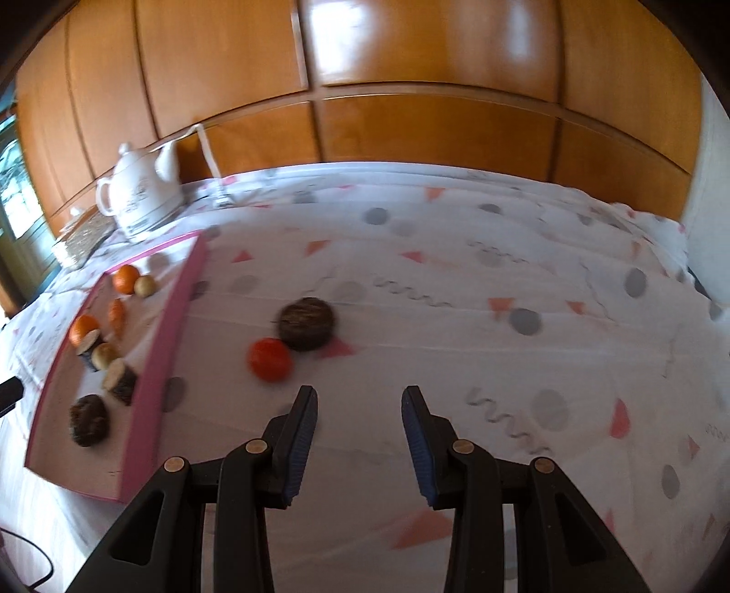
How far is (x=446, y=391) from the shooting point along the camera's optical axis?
167 mm

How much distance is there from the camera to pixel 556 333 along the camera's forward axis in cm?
18.5

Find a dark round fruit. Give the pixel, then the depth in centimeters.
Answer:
(307, 329), 18.5 centimeters

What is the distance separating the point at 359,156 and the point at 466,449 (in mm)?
454

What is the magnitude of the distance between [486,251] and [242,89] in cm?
47.0

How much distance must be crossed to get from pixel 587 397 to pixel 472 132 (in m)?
0.389

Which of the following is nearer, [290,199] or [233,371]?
[233,371]

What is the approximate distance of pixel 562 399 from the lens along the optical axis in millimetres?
149

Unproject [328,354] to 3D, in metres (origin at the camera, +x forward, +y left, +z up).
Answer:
(0.193, 0.021, -0.025)

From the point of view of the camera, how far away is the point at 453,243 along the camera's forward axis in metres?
0.278

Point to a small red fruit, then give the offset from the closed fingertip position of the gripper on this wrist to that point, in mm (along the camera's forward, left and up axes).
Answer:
[269,359], offset (40, 57, 10)

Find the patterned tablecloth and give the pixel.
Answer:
[502, 283]

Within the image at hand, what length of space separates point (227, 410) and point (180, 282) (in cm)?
13.9

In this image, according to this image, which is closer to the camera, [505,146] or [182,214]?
[505,146]

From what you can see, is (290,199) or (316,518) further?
(290,199)

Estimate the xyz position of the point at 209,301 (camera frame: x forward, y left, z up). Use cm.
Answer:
(24.1, 14.3, 1.5)

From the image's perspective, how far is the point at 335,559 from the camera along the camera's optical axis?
100 mm

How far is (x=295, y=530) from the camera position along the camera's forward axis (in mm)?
112

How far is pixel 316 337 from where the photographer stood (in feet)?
0.610

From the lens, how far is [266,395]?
0.172m
